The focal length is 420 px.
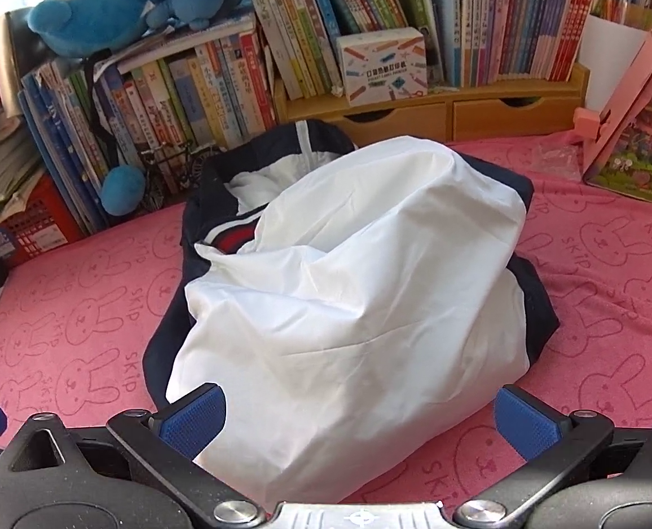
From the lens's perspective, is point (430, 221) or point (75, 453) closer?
point (75, 453)

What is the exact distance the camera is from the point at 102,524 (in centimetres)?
4.7

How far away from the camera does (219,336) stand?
0.314 meters

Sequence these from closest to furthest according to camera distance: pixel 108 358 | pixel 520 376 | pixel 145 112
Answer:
pixel 520 376 → pixel 108 358 → pixel 145 112

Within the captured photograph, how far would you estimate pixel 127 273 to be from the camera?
0.543 meters

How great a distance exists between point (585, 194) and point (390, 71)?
0.327 meters

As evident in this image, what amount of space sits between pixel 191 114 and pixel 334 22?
0.838ft

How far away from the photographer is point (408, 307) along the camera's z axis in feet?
0.929

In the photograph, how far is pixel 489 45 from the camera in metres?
0.538

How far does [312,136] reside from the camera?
573mm

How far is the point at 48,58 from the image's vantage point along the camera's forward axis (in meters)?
0.459

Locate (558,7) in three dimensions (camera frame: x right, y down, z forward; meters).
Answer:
(0.353, -0.414, 0.493)

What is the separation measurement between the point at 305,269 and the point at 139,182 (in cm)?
38.8

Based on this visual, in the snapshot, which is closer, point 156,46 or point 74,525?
point 74,525

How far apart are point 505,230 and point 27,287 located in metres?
0.699

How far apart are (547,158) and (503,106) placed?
10.7cm

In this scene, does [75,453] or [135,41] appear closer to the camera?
[75,453]

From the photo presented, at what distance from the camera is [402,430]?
274 mm

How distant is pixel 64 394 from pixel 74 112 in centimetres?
38.4

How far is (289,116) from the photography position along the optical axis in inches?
23.07

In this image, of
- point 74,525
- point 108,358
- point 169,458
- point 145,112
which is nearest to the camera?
point 74,525

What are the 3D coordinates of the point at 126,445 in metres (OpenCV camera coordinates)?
(-0.042, 0.036, 0.073)

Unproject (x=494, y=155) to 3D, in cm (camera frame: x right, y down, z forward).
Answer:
(25.5, -17.0, 59.1)
